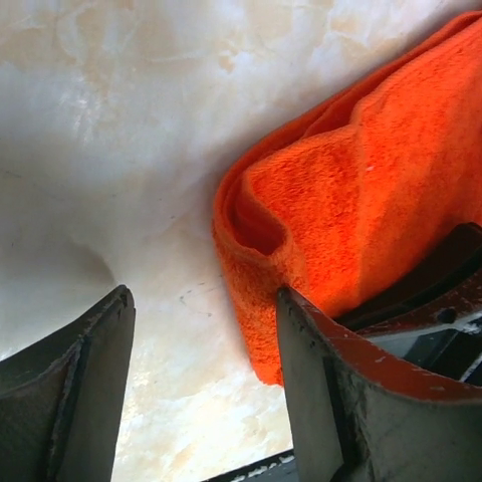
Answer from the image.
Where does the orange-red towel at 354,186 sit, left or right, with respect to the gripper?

right

